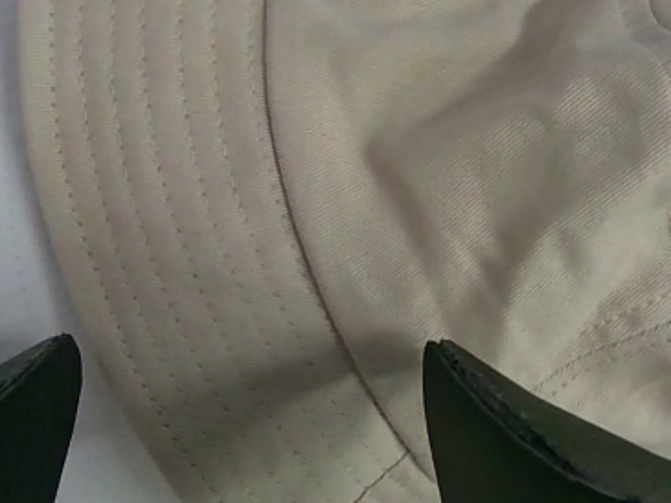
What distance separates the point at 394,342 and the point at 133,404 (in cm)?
5.7

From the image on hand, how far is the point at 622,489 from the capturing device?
7.5 cm

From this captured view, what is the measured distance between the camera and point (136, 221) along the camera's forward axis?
0.487 ft

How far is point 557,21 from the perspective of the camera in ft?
0.527

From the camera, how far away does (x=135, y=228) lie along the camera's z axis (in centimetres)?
14.8

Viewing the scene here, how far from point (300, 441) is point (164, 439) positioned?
30 millimetres

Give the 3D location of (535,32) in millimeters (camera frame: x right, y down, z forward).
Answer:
(43, -48, 161)

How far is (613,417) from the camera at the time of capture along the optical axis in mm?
165

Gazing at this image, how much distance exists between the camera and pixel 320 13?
0.158 meters

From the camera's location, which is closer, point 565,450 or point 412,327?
point 565,450

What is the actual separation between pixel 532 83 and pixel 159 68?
7.8 centimetres

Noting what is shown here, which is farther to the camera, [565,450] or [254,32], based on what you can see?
[254,32]

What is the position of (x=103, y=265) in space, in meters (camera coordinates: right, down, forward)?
(-0.049, 0.003, 0.149)

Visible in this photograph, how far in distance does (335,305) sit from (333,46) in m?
0.055

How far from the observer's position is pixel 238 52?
0.153 m

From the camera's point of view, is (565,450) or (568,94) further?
(568,94)

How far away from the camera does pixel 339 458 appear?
15.8 centimetres

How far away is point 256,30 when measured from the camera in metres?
0.155

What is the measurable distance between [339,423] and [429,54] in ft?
0.269

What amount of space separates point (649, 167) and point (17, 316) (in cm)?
13.2

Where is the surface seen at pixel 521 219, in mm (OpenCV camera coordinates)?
(37, -6, 149)
